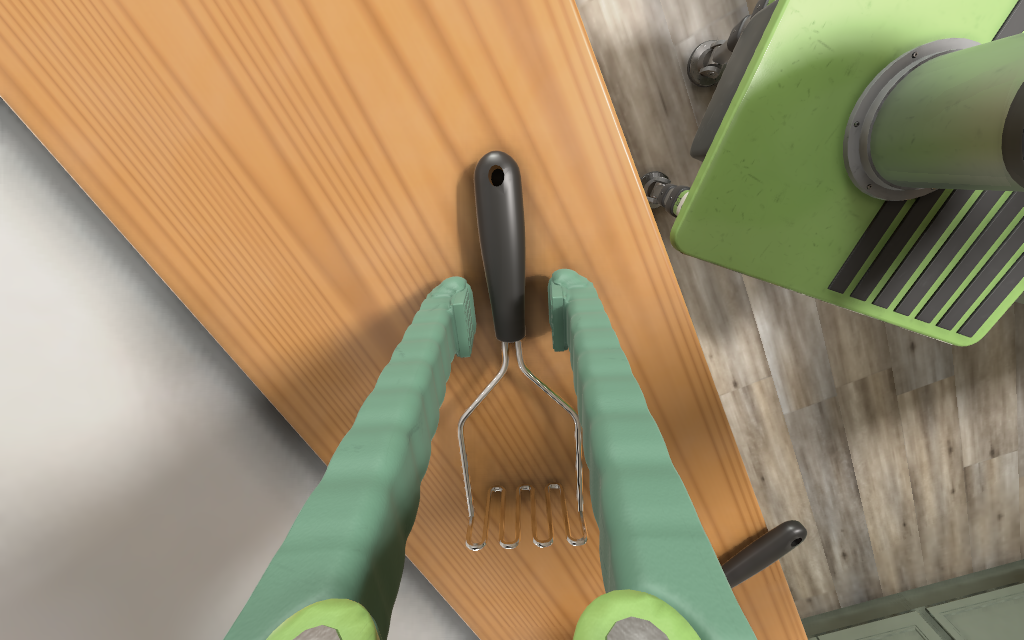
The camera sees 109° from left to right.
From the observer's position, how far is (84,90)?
211 millimetres

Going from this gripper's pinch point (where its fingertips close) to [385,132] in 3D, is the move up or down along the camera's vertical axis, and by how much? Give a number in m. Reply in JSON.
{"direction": "up", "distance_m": 0.102}

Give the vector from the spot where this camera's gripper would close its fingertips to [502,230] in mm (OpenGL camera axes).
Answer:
(-5, 43, 21)

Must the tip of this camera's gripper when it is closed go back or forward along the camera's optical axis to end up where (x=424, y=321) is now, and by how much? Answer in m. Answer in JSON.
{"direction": "back", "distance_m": 0.050}

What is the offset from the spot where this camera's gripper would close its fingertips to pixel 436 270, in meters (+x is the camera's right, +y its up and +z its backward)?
(-0.050, 0.025, -0.014)

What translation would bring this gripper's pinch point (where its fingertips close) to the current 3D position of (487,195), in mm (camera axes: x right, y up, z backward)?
(-13, 62, 26)

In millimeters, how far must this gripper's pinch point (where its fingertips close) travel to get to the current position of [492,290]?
17

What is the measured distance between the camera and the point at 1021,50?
0.363 meters

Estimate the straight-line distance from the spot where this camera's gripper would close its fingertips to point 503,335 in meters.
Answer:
0.019

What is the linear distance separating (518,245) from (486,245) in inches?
0.74

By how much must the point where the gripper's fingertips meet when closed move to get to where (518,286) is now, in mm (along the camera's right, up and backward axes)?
(4, 12, 9)

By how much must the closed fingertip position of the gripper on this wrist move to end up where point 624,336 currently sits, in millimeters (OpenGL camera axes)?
(81, -20, -30)

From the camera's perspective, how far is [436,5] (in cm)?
19.5

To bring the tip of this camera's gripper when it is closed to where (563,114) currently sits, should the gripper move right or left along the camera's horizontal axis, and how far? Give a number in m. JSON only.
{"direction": "right", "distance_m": 0.030}

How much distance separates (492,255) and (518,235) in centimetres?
1.9

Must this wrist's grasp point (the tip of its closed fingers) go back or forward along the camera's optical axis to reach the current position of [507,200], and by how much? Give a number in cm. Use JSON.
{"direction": "back", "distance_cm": 2.6}

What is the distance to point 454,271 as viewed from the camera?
0.247 meters

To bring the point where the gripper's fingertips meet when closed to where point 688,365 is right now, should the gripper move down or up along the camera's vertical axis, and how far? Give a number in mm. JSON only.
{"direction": "down", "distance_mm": 42}

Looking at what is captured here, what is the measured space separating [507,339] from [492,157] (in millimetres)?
107

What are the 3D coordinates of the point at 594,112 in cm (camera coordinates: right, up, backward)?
(4.7, 11.9, -21.2)
